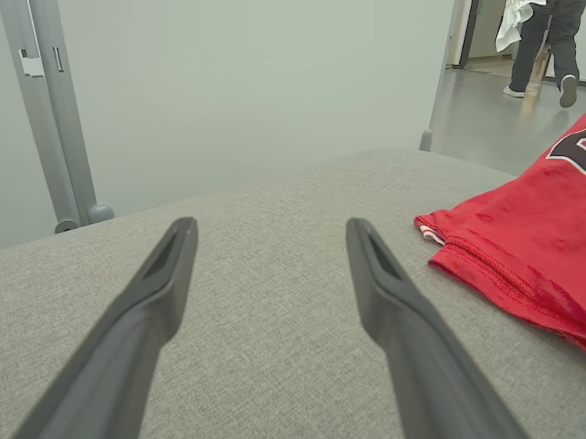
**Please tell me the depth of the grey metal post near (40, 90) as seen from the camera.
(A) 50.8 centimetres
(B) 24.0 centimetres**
(A)

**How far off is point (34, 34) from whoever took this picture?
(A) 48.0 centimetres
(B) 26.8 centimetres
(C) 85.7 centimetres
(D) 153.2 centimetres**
(A)

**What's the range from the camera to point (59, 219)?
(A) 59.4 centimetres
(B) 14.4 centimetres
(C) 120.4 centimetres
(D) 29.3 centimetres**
(A)

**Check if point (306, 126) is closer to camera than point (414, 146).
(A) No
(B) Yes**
(B)

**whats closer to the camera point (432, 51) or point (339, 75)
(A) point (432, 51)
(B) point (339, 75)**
(B)

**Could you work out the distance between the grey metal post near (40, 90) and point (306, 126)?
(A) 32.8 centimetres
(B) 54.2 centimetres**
(B)

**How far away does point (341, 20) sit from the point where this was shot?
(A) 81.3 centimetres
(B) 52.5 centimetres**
(A)

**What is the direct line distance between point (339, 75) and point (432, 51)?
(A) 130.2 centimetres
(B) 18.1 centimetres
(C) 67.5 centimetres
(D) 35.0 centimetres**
(D)

